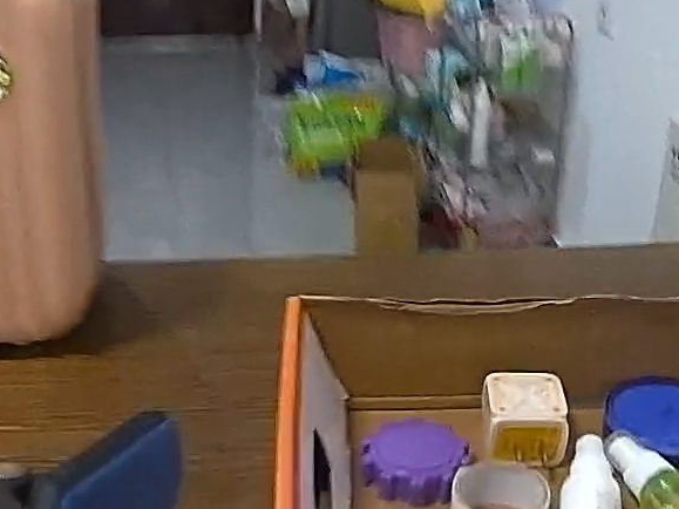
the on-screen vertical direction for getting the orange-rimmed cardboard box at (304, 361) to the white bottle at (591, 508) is down
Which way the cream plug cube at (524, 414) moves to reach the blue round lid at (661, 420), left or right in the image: right.
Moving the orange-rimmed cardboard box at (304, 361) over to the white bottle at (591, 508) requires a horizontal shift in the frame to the right.
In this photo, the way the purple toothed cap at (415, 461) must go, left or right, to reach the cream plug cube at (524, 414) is right.
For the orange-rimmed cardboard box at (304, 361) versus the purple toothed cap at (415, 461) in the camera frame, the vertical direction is up.
